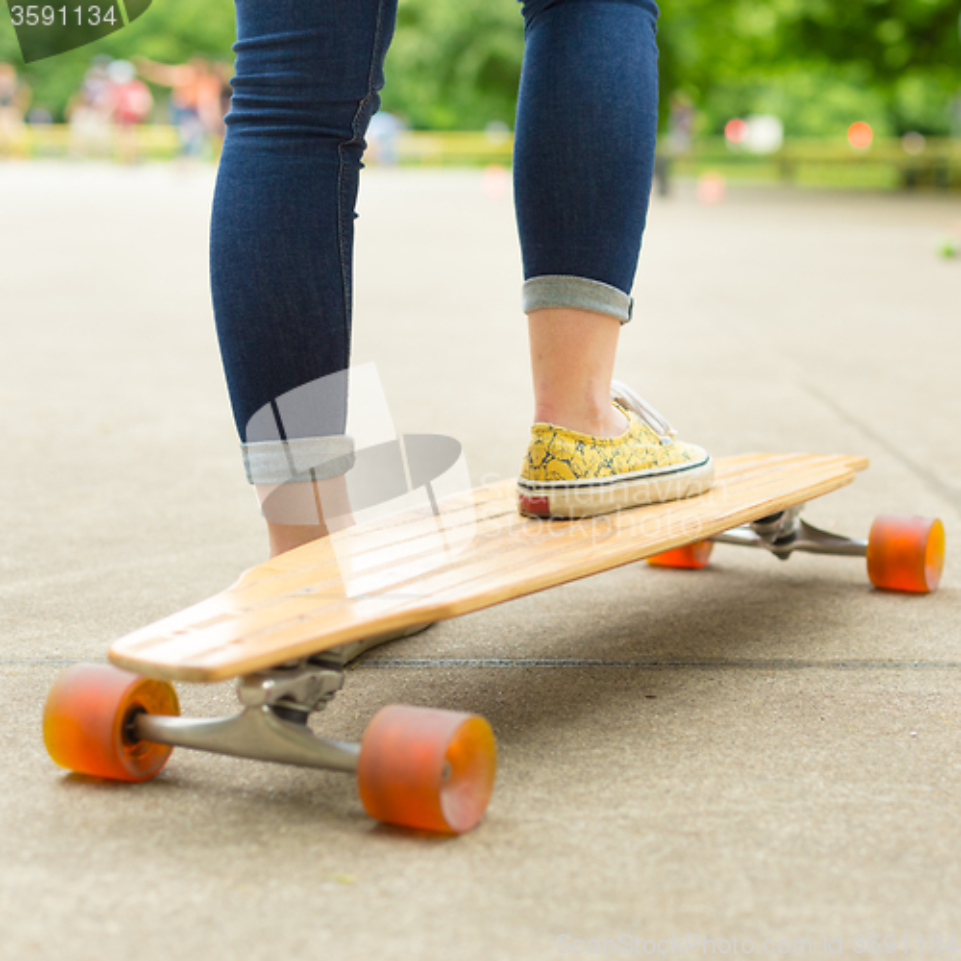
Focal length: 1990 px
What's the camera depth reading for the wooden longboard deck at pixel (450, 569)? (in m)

1.46

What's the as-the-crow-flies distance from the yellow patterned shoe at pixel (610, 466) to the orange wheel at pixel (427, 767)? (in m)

0.41

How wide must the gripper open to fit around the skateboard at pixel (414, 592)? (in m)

0.22

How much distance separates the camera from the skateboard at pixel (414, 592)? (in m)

1.40

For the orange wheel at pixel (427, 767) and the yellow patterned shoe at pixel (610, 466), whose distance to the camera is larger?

yellow patterned shoe

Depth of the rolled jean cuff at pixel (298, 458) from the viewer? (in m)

1.55

